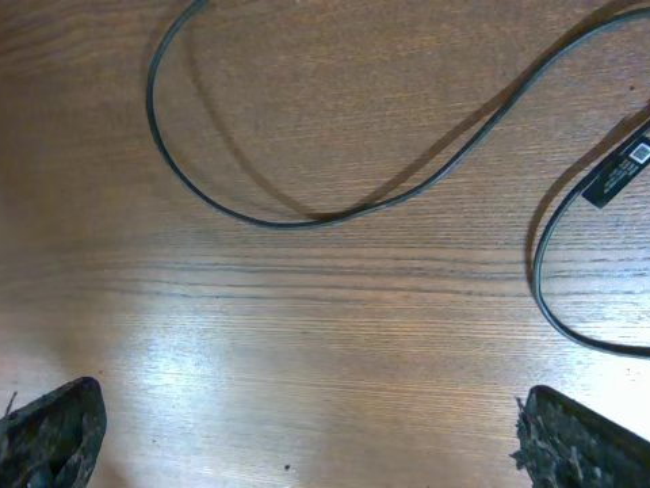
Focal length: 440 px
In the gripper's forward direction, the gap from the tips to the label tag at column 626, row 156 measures 13.1 cm.
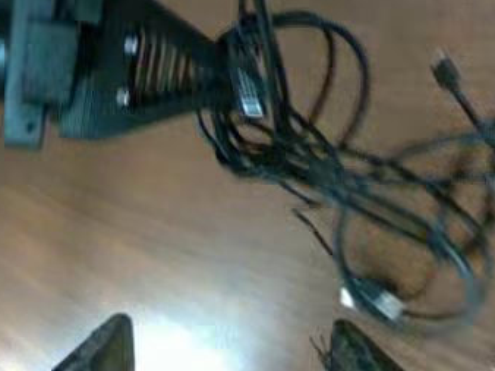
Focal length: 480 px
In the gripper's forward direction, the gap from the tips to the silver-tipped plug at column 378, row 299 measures 18.2 cm.
